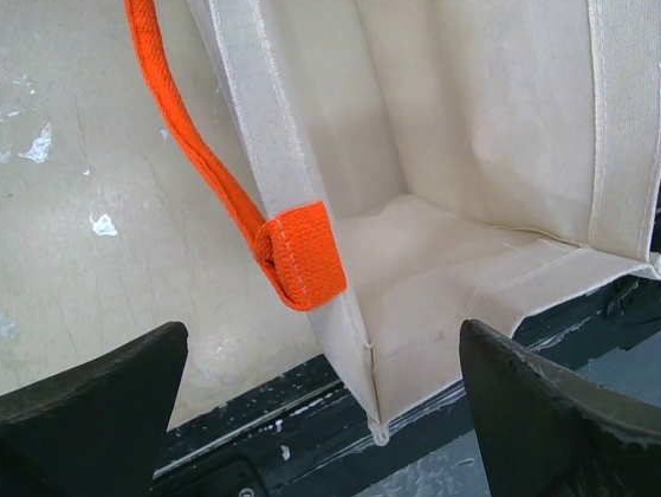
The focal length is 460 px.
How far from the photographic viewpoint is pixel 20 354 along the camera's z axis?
0.36m

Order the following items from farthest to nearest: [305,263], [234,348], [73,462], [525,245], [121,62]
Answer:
[234,348] → [121,62] → [525,245] → [305,263] → [73,462]

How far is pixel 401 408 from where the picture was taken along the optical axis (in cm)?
18.2

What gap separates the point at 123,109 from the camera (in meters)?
0.35

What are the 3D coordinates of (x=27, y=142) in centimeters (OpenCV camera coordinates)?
(-22.0, -7.7, 34.0)

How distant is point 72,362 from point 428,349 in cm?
30.9

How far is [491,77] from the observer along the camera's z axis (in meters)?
0.25

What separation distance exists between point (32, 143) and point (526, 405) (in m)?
0.37

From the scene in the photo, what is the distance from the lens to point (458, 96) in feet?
0.94

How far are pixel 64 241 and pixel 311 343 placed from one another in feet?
0.71

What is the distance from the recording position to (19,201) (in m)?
0.35

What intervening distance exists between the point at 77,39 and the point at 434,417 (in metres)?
0.44

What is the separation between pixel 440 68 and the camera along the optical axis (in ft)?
0.98

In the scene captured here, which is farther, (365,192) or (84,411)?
(365,192)

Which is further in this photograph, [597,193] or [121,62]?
[121,62]

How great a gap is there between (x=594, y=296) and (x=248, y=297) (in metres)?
0.36

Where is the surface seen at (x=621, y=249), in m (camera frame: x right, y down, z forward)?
(0.129, 0.000, 0.197)

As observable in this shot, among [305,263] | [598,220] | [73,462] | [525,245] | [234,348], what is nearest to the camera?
[73,462]

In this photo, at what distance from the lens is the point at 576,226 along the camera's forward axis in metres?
0.22

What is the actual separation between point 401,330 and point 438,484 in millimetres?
332

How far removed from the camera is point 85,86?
1.123 feet

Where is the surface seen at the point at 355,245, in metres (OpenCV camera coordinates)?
(0.019, -0.002, 0.343)

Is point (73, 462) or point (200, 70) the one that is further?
point (200, 70)
